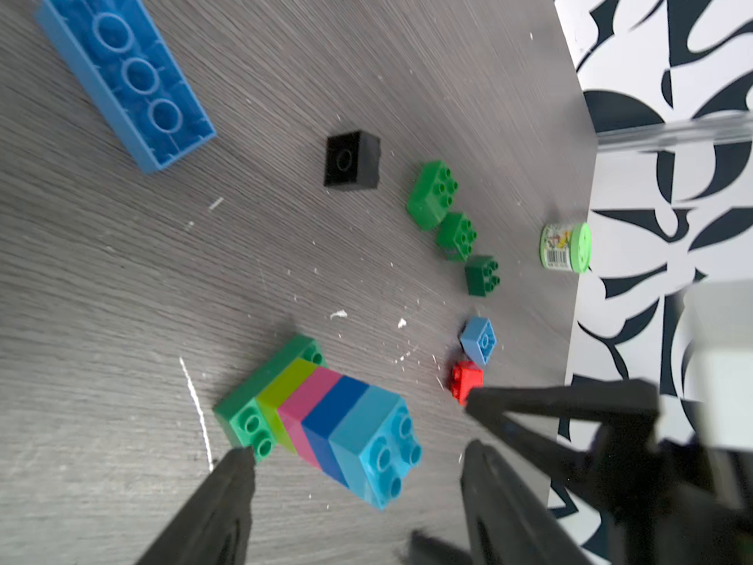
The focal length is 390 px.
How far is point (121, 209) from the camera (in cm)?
17.0
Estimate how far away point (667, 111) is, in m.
0.759
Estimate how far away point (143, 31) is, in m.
0.155
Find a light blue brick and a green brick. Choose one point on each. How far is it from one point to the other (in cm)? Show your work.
Light blue brick: at (373, 442), depth ≈ 15.9 cm
Green brick: at (434, 188), depth ≈ 31.9 cm
Gap across the image ≈ 13.6 cm
Depth gap = 31.9 − 15.9 = 16.0 cm
Distance = √(gap across the image² + depth gap²) = √(13.6² + 16.0²) = 21.0 cm
